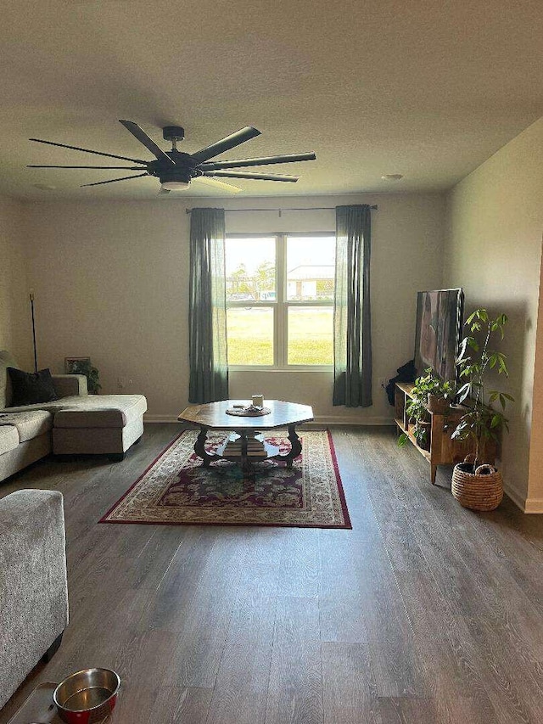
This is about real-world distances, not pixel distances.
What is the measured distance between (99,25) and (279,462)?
347 centimetres

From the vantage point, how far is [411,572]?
2730 millimetres

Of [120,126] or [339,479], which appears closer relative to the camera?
[120,126]

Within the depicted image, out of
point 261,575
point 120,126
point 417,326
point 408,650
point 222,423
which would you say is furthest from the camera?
point 417,326

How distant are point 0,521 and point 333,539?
1.94m

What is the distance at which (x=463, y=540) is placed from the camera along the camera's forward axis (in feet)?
10.2

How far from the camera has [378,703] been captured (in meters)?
1.83

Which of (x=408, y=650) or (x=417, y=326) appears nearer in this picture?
(x=408, y=650)

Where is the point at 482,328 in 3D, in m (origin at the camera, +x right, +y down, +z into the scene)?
(1.75, -0.28, 4.23)

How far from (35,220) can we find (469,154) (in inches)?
190

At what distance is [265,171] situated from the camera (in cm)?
444

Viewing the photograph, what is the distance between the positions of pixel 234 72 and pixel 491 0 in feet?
3.98

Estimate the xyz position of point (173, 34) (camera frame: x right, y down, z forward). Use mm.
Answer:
(-423, -1414, 2207)

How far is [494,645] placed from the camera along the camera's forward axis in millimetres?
2148

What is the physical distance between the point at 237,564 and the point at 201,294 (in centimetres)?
370

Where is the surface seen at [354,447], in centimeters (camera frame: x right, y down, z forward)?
(82, 85, 509)

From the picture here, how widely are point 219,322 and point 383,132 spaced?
3.02 meters

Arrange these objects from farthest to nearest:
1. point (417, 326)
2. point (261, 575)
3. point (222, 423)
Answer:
1. point (417, 326)
2. point (222, 423)
3. point (261, 575)

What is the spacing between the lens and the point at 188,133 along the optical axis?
141 inches

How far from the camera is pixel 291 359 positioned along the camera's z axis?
6160mm

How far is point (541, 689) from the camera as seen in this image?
1.90m

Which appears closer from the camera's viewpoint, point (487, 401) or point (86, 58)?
point (86, 58)

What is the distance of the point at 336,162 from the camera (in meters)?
4.37
